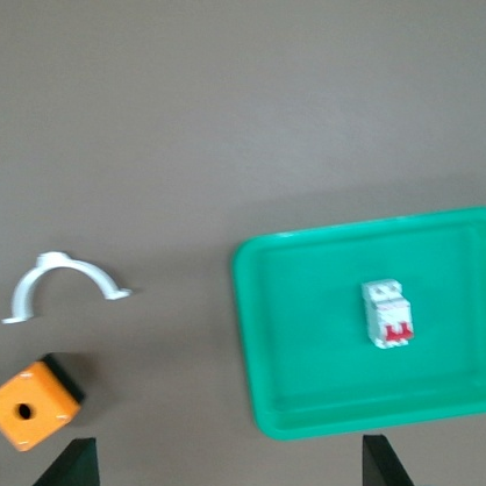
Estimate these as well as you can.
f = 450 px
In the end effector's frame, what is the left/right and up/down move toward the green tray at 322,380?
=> Right by 9.7 cm and down by 12.0 cm.
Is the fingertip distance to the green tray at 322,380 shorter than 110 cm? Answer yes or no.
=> Yes.
